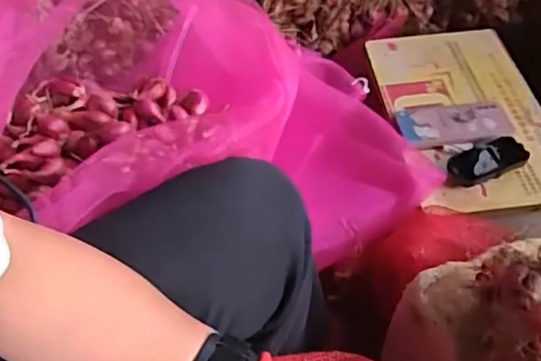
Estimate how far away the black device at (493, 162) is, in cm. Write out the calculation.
Opposite edges: (446, 182), (529, 152)
Real span ~ 12.4 cm
Apparent span = sqrt((529 - 446)**2 + (182 - 152)**2) = 88 px
Focal length ~ 600 px
Depth = focal length * real span / apparent span = 600 * 12.4 / 88 = 84.5 cm
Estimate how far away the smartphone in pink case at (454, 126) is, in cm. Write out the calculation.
Opposite edges: (400, 130), (508, 116)
Real span ~ 16.4 cm
Apparent span = sqrt((508 - 400)**2 + (130 - 116)**2) = 109 px
Depth = focal length * real span / apparent span = 600 * 16.4 / 109 = 90.3 cm
